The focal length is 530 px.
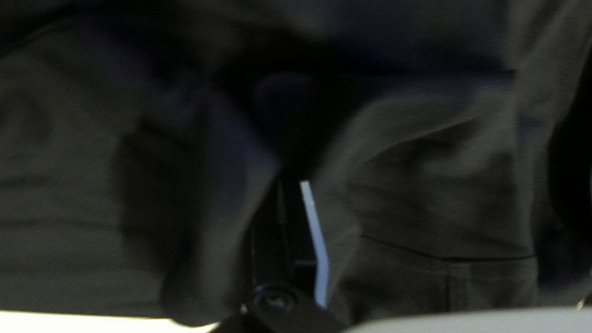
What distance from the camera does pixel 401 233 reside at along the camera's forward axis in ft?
0.77

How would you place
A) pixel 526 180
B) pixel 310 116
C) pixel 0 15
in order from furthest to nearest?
pixel 526 180 > pixel 310 116 > pixel 0 15

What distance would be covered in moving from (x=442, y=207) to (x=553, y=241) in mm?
53

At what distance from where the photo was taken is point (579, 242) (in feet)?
0.79

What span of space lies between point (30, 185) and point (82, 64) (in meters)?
0.05

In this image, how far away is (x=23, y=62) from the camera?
0.16m

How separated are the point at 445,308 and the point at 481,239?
34mm

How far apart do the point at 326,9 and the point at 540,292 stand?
15.1 cm

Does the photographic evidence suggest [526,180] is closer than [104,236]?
No

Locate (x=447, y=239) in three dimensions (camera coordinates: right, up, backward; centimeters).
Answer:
(6.4, -3.2, -23.2)

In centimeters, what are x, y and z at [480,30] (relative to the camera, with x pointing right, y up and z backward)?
(6.5, 4.8, -20.0)

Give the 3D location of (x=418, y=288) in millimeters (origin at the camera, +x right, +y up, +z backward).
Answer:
(53, -54, -236)

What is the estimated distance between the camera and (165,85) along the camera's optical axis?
6.93 inches

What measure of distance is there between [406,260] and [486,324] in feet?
0.52

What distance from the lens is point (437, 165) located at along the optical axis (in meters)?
0.22

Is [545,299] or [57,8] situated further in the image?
[545,299]

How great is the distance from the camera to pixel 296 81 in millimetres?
189

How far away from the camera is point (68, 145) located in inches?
7.02

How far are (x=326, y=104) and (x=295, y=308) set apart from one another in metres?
0.10

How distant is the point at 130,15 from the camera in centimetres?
17.2

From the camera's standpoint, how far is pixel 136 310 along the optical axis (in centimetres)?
21.6

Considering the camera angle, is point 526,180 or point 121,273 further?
point 526,180

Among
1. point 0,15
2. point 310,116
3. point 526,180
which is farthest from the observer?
point 526,180
